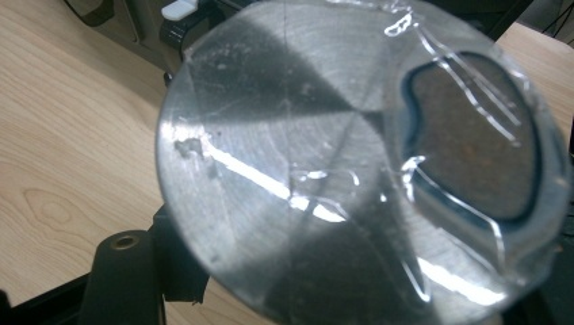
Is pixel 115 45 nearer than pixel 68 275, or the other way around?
pixel 68 275

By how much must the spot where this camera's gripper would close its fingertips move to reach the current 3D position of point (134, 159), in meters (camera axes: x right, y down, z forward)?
(-0.135, -0.009, 0.132)

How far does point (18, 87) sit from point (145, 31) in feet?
0.467

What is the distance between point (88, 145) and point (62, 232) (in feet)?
0.235

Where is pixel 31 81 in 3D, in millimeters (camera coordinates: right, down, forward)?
(-231, -73, 265)

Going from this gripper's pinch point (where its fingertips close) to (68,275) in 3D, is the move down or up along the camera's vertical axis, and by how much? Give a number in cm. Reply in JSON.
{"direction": "down", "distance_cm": 7.4}

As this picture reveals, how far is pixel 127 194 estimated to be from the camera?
23.2 cm

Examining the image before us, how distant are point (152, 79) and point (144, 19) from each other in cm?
7.8

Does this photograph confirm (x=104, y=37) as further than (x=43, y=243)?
Yes

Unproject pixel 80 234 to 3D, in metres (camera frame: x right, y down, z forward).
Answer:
(-0.154, 0.054, 0.218)

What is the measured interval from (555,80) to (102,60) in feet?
1.598

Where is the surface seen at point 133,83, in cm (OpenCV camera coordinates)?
(-14.4, -7.4, 27.5)

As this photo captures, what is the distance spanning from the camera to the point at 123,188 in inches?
9.19

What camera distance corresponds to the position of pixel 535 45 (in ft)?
1.172

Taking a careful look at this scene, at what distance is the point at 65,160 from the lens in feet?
0.783

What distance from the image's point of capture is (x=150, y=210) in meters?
0.228

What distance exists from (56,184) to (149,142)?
7.6cm

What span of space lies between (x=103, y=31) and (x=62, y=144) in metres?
0.118

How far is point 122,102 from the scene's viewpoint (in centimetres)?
26.5

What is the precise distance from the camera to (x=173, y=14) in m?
0.159

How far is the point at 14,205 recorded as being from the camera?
22.2 centimetres

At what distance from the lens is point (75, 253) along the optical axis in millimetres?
213

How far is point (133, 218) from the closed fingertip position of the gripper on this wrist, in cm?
17.3
